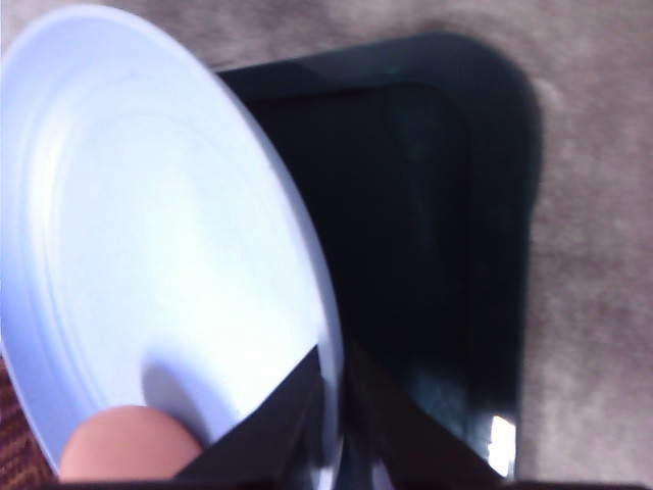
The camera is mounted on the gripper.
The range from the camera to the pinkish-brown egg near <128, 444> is 0.164 metres.
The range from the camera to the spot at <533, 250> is 0.101 metres.
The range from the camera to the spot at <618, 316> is 0.095 metres.
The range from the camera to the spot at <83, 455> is 0.165 metres.
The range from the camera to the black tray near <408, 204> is 0.111 metres.
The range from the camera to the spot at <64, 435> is 0.212 metres.
